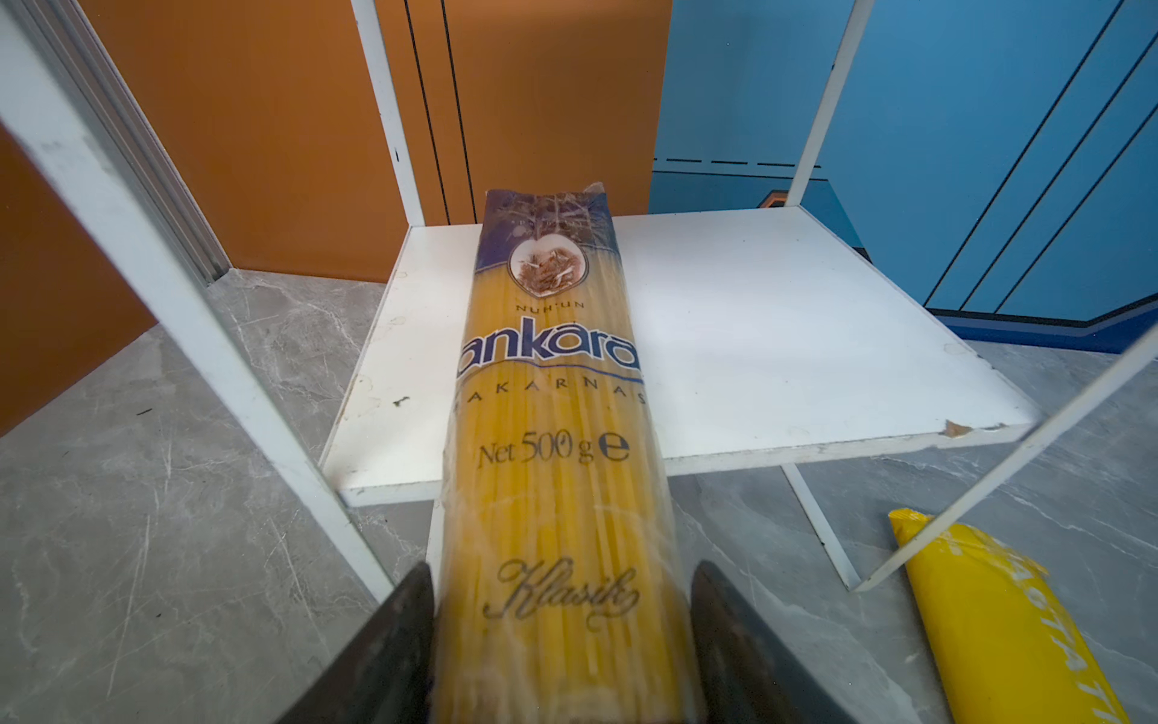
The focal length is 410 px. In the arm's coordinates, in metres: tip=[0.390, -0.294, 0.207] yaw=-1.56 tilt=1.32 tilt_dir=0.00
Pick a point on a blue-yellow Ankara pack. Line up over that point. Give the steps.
Blue-yellow Ankara pack: pixel (551, 402)
Where the gripper would land: (561, 589)
Gap right in the picture ≈ -0.003 m
Gap up in the picture ≈ 0.050 m
Picture right, in the arm's axes = (cos(yaw), sin(yaw)) = (cos(-1.56), sin(-1.56)) = (0.011, -1.000)
Picture up, in the arm's axes = (-sin(yaw), cos(yaw)) = (1.000, 0.011)
Move = gap right × picture right + gap up × picture up = -0.003 × (0.011, -1.000) + 0.050 × (1.000, 0.011) = (0.050, 0.004) m
Goal = tip + move = (0.390, -0.294) + (0.050, 0.004) = (0.440, -0.290) m
Distance to move = √(0.050² + 0.004²) = 0.050 m
Lined up to begin with (within 0.02 m)? 0.050 ≥ 0.02, so no
